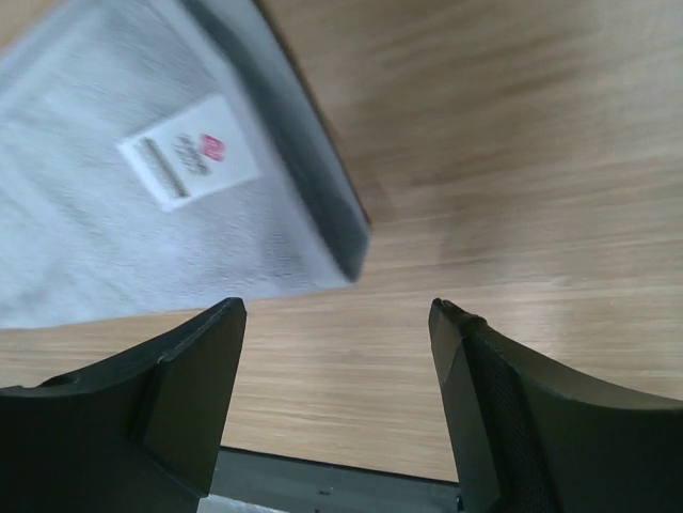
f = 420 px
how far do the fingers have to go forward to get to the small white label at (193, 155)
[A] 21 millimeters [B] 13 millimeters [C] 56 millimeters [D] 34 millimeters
[C]
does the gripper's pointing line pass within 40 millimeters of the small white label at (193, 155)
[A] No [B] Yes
[A]
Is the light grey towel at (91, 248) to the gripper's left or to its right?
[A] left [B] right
[A]
